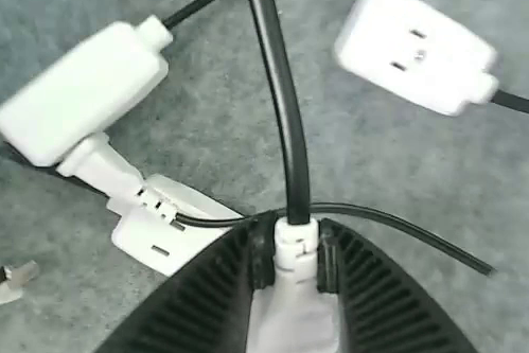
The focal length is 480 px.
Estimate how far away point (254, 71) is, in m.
0.176
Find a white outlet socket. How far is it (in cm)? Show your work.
Location: (415, 48)
Edges: (400, 96), (441, 14)
Size in the image = √((441 − 400)² + (96 − 14)²) = 92 px
Physical size ≈ 3.0 cm
Depth = focal length × physical size / size in the image = 480 × 3.0 / 92 = 15.7 cm
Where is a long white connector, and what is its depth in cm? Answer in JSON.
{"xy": [78, 106], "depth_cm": 14.3}
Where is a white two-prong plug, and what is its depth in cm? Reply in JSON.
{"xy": [287, 318], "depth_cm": 12.6}
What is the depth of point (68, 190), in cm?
18.2
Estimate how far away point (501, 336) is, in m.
0.243
